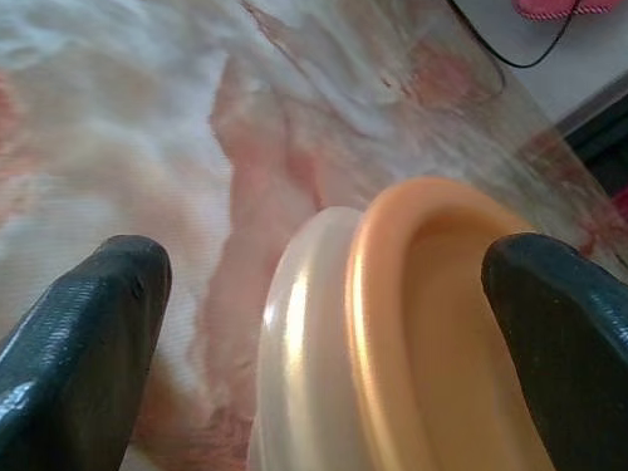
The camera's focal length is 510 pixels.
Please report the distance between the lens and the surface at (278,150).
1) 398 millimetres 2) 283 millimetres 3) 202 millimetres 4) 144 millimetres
3

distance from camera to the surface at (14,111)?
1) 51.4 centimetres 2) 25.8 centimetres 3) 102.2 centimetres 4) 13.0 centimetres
4

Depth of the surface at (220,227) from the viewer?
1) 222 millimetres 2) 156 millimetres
2

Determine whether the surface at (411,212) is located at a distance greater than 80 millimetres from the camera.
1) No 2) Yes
2

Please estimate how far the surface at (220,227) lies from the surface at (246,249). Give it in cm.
1.1 centimetres

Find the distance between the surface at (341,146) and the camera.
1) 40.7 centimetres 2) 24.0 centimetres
2

